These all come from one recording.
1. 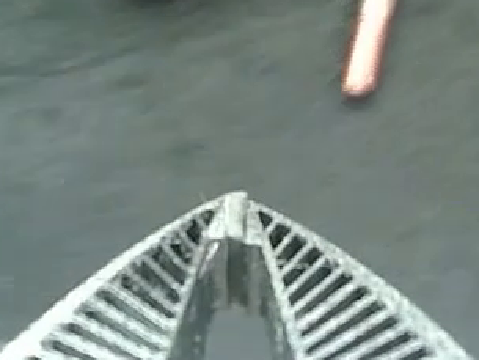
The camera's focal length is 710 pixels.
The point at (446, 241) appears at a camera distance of 20.4 cm.
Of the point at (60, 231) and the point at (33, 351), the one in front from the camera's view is the point at (33, 351).
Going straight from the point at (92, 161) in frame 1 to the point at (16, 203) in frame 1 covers 2.4 cm.
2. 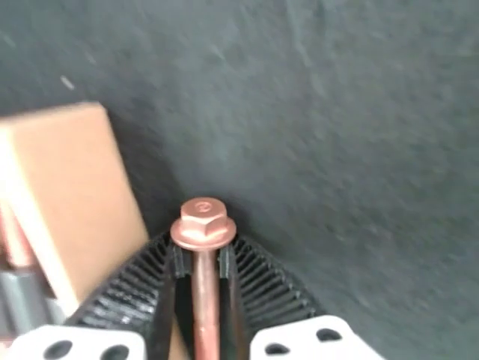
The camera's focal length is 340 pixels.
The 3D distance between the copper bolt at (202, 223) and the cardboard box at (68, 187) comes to 4.1 cm.
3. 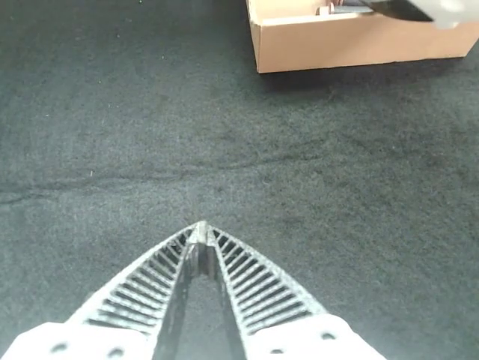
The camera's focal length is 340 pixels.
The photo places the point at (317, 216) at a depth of 17.6 cm.
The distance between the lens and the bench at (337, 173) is 18.8 cm.
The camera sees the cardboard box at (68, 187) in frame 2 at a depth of 9.9 cm.
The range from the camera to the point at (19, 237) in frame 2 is 11.3 cm.
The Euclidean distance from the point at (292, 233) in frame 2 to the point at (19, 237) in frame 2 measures 9.2 cm.
